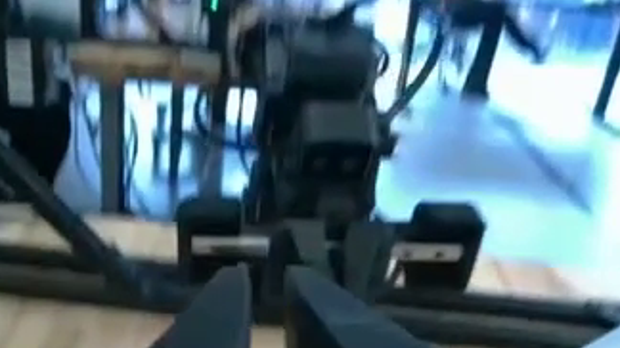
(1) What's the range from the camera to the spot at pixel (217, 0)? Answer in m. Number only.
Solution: 1.71
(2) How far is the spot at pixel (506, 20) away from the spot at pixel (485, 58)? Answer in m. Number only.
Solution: 0.24
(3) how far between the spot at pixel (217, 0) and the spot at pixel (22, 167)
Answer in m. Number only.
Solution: 1.26
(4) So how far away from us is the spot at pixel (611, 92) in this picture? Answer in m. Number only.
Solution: 4.10
